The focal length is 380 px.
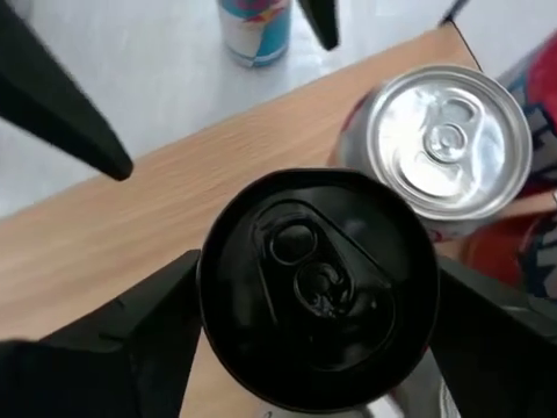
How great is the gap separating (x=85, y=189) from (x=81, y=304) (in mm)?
72

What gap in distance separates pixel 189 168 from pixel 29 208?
10.6 centimetres

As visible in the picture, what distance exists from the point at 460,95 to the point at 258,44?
0.579ft

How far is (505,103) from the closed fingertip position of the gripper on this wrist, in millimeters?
87

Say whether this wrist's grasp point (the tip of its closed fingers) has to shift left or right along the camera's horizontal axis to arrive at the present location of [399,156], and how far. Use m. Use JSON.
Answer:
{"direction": "right", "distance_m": 0.030}

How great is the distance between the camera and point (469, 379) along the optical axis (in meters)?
0.079

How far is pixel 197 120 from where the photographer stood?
293mm

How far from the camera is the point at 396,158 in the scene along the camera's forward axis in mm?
123

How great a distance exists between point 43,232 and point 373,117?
0.711 feet

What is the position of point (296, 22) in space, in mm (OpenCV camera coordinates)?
(14, -150, 303)

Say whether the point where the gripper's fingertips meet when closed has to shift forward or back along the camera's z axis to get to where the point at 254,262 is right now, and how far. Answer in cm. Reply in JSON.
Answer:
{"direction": "back", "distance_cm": 2.0}

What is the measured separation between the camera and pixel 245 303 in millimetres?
89

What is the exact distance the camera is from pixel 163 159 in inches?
9.55

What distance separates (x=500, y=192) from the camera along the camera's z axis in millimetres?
120

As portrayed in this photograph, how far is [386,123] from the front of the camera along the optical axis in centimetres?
12.5

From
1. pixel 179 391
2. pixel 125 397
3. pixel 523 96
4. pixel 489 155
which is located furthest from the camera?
pixel 523 96

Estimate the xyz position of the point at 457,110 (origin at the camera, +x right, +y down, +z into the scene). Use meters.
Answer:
(0.059, -0.033, 0.125)

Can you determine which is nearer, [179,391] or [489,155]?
[179,391]

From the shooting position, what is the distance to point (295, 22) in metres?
0.303

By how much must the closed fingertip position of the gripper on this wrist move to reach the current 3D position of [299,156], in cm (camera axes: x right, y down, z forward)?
(0.4, -5.2, 13.2)

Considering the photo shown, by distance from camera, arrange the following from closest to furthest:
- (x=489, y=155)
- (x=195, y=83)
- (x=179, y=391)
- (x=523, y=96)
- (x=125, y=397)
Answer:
(x=125, y=397), (x=179, y=391), (x=489, y=155), (x=523, y=96), (x=195, y=83)

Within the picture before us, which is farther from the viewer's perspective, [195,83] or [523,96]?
[195,83]

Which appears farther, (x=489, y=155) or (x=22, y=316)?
(x=22, y=316)

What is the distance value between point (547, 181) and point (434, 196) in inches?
3.24

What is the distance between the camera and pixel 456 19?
304 millimetres

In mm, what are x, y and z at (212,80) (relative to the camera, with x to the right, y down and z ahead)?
(-52, -102, 297)

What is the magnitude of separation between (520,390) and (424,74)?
9.9 cm
